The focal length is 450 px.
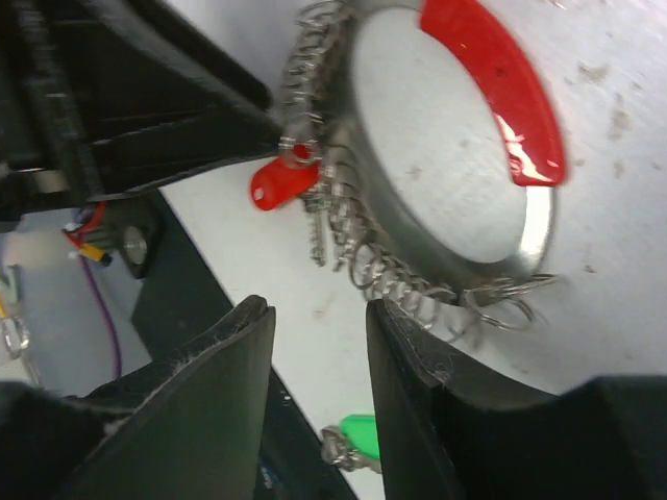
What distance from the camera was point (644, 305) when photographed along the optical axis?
0.14 metres

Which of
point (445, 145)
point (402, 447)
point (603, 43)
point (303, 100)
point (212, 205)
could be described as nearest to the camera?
point (402, 447)

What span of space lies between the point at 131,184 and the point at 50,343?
0.53m

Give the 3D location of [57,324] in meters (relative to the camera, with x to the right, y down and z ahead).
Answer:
(-0.340, 0.092, 0.549)

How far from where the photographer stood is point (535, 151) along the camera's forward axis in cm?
14.7

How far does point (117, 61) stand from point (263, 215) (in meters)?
0.11

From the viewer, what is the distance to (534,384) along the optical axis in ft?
0.54

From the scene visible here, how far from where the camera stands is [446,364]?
87 mm

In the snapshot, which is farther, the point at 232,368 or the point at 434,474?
the point at 232,368

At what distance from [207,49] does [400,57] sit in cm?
8.6

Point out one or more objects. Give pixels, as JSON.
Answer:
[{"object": "keyring", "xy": [498, 90]}]

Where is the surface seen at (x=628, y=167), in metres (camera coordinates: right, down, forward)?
(0.087, -0.024, 0.133)

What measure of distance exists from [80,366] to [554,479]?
58.6 cm

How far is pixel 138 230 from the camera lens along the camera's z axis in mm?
338

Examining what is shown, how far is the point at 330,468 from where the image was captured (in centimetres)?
25.3

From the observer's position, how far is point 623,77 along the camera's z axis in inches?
5.10

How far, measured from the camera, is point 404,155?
183 millimetres

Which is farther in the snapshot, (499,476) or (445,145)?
(445,145)
